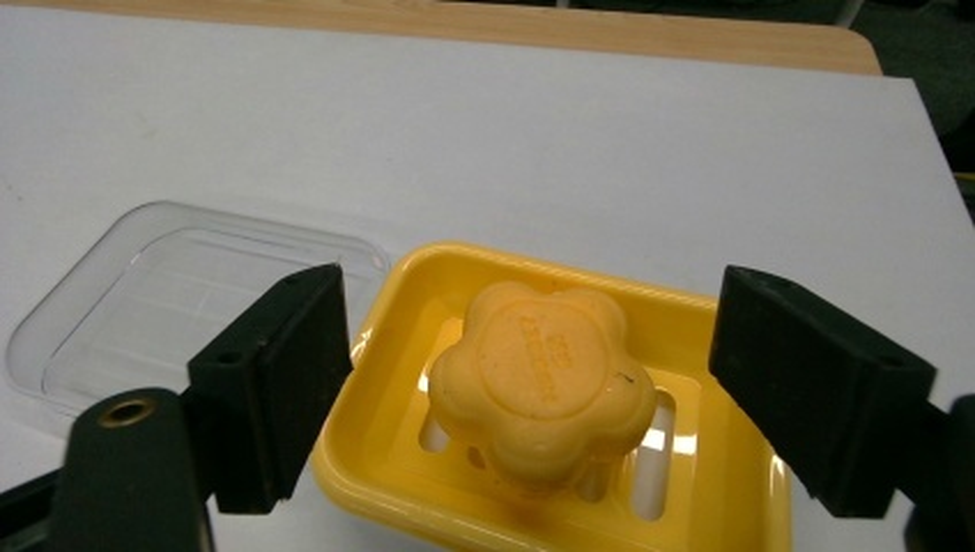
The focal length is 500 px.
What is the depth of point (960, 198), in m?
0.229
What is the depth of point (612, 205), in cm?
23.4
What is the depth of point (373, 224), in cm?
23.5
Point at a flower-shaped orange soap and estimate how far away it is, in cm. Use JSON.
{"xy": [543, 396], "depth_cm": 13.3}
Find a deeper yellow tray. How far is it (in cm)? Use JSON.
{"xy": [693, 495], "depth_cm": 15.2}
